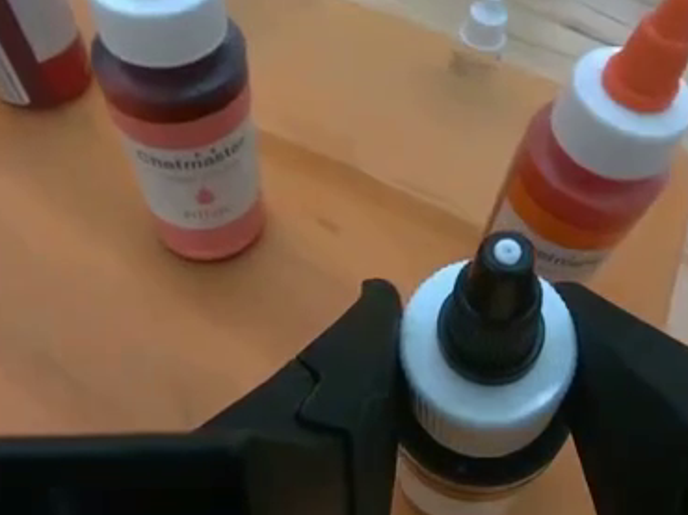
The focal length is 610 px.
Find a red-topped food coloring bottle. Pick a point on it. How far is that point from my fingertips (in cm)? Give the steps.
Where the fingertips would meet: at (478, 304), depth ≈ 10.9 cm
Red-topped food coloring bottle: at (590, 170), depth ≈ 12.8 cm
Forward = object depth - fingertip depth = 12.8 - 10.9 = 1.9 cm
Right of the fingertips ≈ 2.6 cm
Down from the fingertips ≈ -2.5 cm
Distance = sqrt(forward^2 + right^2 + down^2) = sqrt(1.9^2 + 2.6^2 + (-2.5)^2) = 4.1 cm
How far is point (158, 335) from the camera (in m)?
0.18
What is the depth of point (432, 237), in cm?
21.6
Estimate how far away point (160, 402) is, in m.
0.17
